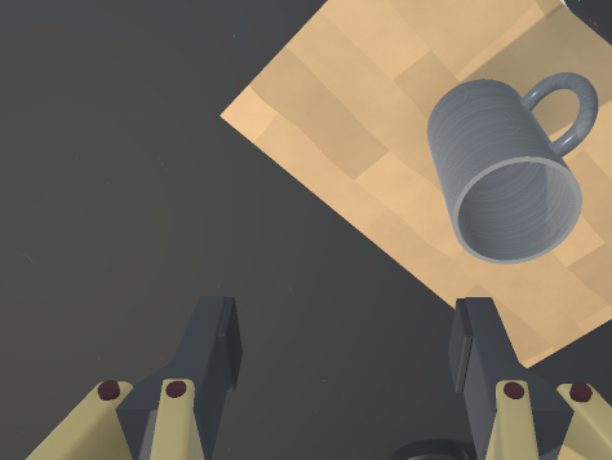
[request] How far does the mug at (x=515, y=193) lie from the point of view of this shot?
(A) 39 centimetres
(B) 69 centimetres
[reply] (A)
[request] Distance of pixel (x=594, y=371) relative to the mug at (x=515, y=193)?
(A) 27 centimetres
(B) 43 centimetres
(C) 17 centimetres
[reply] (A)
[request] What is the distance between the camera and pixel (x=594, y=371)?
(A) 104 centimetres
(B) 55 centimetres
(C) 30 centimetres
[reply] (B)
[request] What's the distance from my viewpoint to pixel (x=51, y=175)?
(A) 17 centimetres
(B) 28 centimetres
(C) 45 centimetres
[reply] (C)
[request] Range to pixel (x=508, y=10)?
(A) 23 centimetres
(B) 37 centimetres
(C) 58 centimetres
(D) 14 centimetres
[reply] (B)
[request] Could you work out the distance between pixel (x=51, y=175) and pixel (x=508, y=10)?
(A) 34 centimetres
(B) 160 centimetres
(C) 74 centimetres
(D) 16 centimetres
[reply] (A)
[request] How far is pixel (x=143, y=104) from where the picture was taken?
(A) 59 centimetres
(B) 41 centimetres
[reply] (B)
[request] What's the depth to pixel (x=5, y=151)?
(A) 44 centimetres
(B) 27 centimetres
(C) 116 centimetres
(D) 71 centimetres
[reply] (A)
